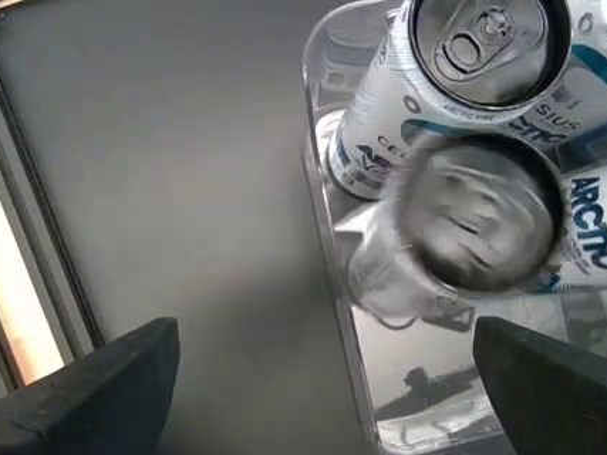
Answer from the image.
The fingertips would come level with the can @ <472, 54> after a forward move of 6.7 cm.
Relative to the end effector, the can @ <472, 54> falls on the right.
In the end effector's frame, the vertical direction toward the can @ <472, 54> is up.
